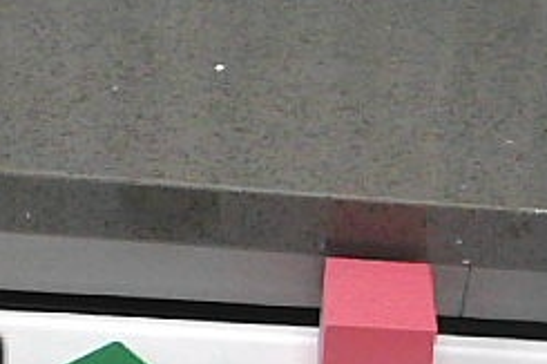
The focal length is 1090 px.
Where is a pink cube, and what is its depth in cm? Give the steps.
Position in the image: (378, 309)
Opposite edges: (323, 333), (434, 339)
Span in the image = √((434 - 323)² + (339 - 333)²) = 111 px
Real span ≈ 5.9 cm
Depth = focal length · real span / span in the image = 1090 · 5.9 / 111 = 57.9 cm
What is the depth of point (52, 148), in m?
0.628
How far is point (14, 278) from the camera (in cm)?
65.0
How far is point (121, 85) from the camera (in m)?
0.702
